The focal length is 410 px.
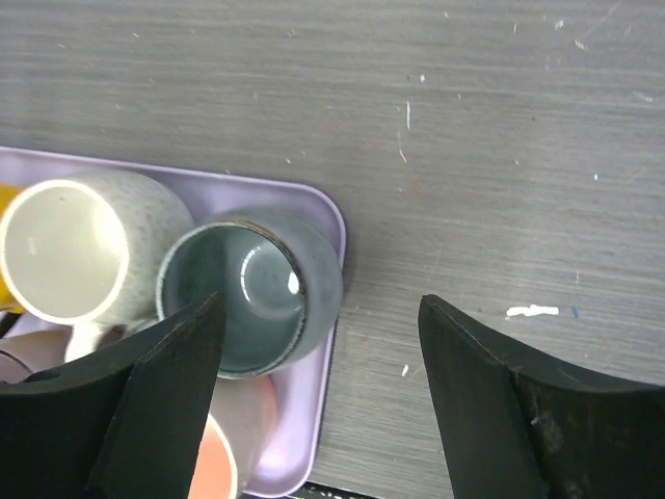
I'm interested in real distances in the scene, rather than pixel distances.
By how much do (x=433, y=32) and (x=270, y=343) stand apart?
221mm

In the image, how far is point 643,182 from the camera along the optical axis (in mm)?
245

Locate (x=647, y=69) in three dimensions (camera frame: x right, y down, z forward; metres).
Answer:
(0.191, -0.110, 0.241)

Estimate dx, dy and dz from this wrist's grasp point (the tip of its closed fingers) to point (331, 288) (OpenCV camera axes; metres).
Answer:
(0.005, 0.001, 0.071)

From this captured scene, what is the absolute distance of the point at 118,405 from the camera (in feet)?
0.24

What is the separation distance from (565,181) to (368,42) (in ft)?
0.51

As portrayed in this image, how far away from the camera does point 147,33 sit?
0.29 meters

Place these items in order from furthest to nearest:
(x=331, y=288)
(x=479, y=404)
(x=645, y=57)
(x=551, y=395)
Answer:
(x=645, y=57) → (x=331, y=288) → (x=479, y=404) → (x=551, y=395)

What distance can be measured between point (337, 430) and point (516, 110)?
0.24 meters

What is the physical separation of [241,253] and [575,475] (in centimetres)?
23.6

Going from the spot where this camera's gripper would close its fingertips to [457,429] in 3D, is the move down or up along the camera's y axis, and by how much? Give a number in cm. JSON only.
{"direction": "down", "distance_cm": 2.8}

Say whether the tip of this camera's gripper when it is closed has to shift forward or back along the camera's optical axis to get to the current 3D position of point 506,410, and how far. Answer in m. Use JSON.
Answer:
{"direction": "back", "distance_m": 0.072}

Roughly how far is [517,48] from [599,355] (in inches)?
7.86

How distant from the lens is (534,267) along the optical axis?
0.26m

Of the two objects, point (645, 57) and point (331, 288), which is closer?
point (331, 288)

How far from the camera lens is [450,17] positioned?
0.26 meters

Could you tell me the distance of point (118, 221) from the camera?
20.9 centimetres

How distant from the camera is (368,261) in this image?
0.908 ft

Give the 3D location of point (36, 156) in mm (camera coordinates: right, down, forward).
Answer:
(-222, -75, 308)

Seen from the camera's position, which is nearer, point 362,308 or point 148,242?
point 148,242

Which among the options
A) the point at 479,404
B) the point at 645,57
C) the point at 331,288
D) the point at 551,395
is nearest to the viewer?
the point at 551,395

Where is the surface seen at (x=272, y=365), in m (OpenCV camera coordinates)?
(-0.026, 0.054, 0.200)

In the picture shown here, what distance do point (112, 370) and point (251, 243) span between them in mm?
200

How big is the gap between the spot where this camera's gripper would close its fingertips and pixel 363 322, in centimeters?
13.7

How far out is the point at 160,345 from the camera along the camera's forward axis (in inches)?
3.71

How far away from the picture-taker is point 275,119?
28.1 centimetres

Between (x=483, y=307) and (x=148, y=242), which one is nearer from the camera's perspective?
(x=148, y=242)
